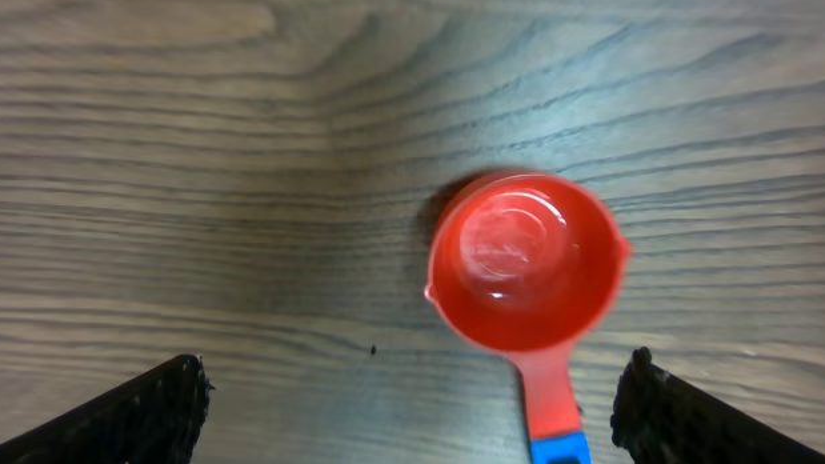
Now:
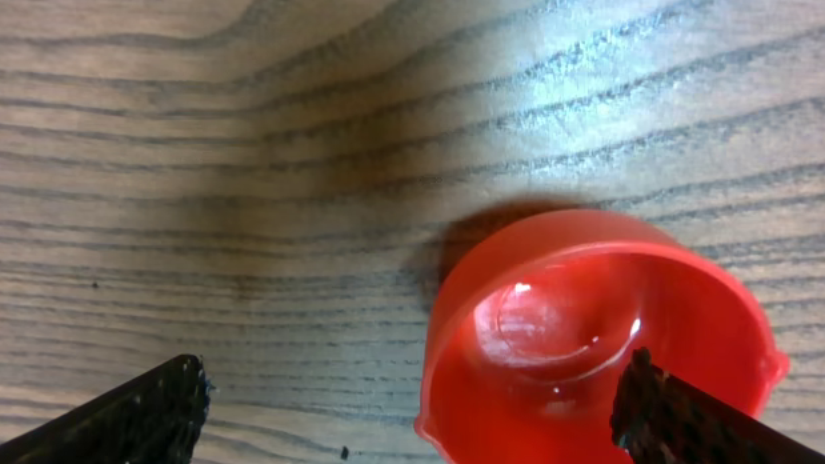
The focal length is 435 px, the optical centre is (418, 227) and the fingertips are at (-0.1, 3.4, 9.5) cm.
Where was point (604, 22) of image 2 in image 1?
[533, 66]
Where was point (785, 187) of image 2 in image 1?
[649, 162]
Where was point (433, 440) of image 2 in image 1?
[434, 302]
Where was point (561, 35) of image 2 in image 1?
[508, 73]
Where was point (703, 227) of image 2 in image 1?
[600, 187]
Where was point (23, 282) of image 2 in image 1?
[167, 228]
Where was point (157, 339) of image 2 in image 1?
[250, 267]
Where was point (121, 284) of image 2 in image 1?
[230, 229]
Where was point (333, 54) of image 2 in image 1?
[377, 83]
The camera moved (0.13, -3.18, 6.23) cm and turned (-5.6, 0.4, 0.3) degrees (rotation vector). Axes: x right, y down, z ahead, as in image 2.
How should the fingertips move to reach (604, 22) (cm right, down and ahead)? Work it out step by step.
Same point in image 1: (533, 66)
Lens distortion: small
Without the rotation = (533, 66) rotated by (5.6, -0.4, -0.3) degrees = (534, 15)
Parallax in x = 534 − 604 = -70 px
Pixels from centre = 534 − 418 = 116 px
Depth = (focal length × move right − pixels from centre × move ahead) / parallax = (435 × 0.13 − 116 × 6.23) / (-70) = (56.55 − 722.68) / (-70) = -666.13 / (-70) = 9.5 cm
Right of the camera = (x − centre x) × depth / focal length = (604 − 418) × 9.5 / 435 = 4.1 cm
Down from the camera = (y − centre y) × depth / focal length = (22 − 227) × 9.5 / 435 = -4.5 cm
Offset = (right, down, depth) − fingertips = (4.1, -4.5, 9.5) − (-0.1, 3.4, 9.5) = (4.2, -7.9, 0.0) cm
Between the fingers? no
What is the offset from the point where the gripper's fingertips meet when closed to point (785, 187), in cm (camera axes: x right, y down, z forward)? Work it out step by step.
Same point in image 1: (649, 162)
Lens distortion: small
Without the rotation = (649, 162) rotated by (5.6, -0.4, -0.3) degrees = (649, 117)
Parallax in x = 649 − 785 = -136 px
Pixels from centre = 649 − 418 = 231 px
Depth = (focal length × move right − pixels from centre × move ahead) / parallax = (435 × 0.13 − 231 × 6.23) / (-136) = (56.55 − 1439.13) / (-136) = -1382.58 / (-136) = 10.2 cm
Right of the camera ≈ 8.8 cm
Down from the camera ≈ -1.0 cm
Offset = (right, down, depth) − fingertips = (8.8, -1.0, 10.2) − (-0.1, 3.4, 9.5) = (8.9, -4.4, 0.7) cm
Between the fingers? no
